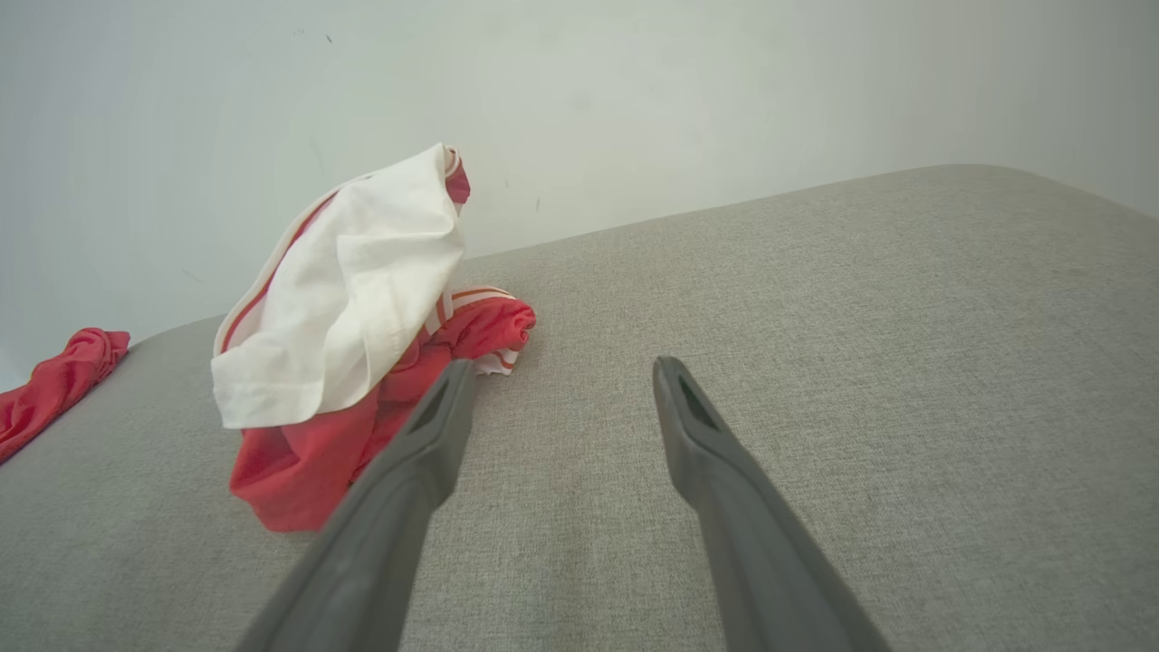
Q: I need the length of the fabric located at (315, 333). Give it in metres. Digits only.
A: 0.143
